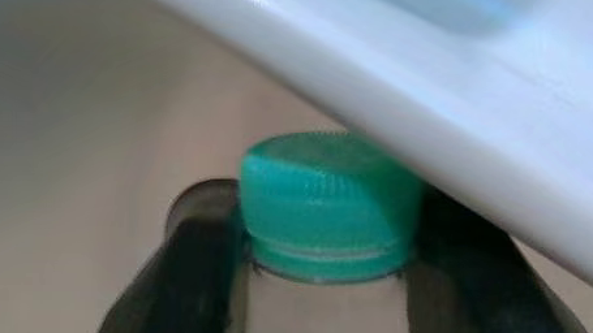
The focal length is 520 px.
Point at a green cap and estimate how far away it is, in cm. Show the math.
Location: (329, 203)
Endpoints: (240, 206), (419, 206)
Span in pixels = 419 - 240 = 179 px
True span ≈ 2.6 cm
Depth = focal length · true span / span in pixels = 520 · 2.6 / 179 = 7.6 cm
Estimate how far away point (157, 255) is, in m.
0.070
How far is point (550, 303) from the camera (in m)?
0.061
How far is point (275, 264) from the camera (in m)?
0.076
